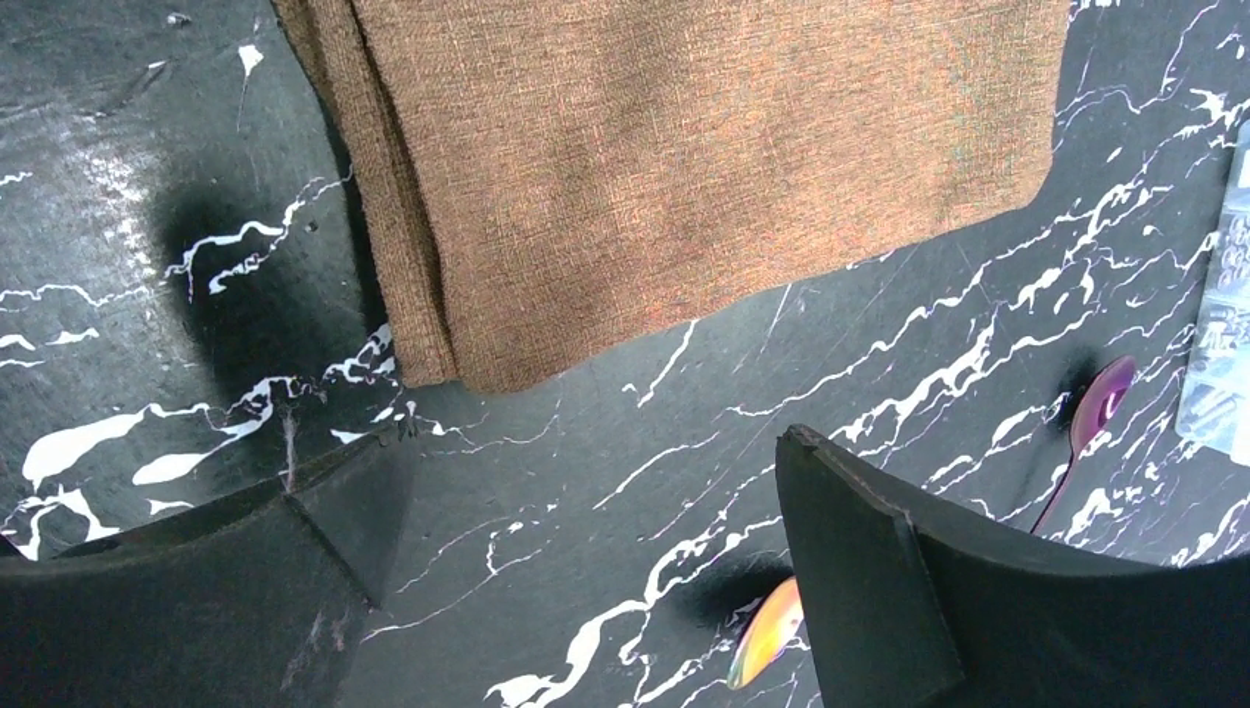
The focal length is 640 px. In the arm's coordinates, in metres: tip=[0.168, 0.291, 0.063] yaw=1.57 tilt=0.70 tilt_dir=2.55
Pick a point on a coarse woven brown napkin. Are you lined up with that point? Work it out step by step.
Coarse woven brown napkin: at (636, 158)
Going straight down, the gripper lands at: (527, 373)
Offset right in the picture ~ 0.028 m
Offset up in the picture ~ 0.061 m
Picture right, in the arm's axes = (cos(yaw), sin(yaw)) = (cos(1.57), sin(1.57)) = (0.001, 1.000)
Picture up, in the arm's axes = (-sin(yaw), cos(yaw)) = (-1.000, 0.001)
Move = offset right * picture right + offset up * picture up = 0.028 * (0.001, 1.000) + 0.061 * (-1.000, 0.001) = (-0.061, 0.028) m
Goal = tip + move = (0.168, 0.291) + (-0.061, 0.028) = (0.107, 0.319) m
Length of the move = sqrt((-0.061)**2 + 0.028**2) = 0.067 m
Lined up (within 0.02 m)? 0.067 >= 0.02, so no
